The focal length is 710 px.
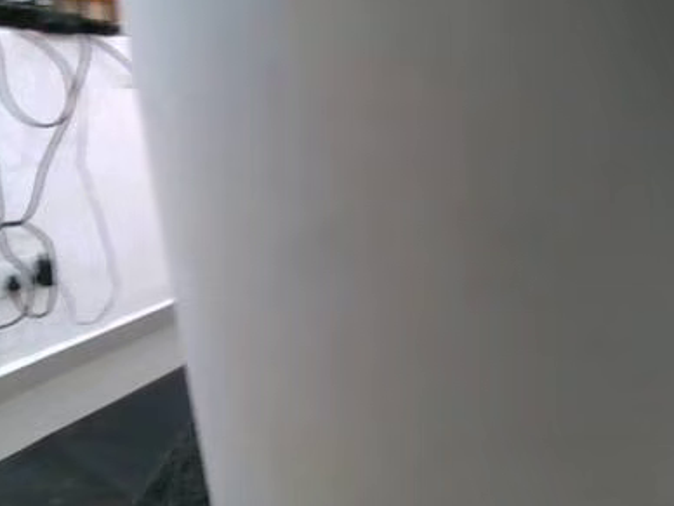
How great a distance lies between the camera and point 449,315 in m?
0.05

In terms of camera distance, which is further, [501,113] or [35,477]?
[35,477]

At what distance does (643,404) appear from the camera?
0.158 feet

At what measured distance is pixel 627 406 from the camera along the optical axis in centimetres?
4.8

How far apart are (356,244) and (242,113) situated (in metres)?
0.01

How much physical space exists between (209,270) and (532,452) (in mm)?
28

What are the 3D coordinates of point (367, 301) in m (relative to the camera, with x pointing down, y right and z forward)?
(0.003, 0.002, 0.049)

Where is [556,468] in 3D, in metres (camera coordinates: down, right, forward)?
(0.016, 0.016, 0.051)

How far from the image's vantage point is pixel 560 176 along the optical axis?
4.3 centimetres

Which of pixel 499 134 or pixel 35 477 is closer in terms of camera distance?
pixel 499 134

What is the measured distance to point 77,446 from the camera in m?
0.41

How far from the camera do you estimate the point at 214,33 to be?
0.155 ft

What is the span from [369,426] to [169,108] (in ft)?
0.09

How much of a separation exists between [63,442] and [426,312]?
40.9 centimetres

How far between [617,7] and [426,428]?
0.03 m

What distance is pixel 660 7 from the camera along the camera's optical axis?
0.04 meters

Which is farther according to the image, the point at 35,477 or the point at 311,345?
the point at 35,477

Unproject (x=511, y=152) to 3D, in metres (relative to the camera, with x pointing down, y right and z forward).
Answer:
(-0.006, 0.011, 0.043)

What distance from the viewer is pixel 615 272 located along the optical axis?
0.04 metres

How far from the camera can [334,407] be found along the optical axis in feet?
0.17

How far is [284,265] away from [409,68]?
16 mm
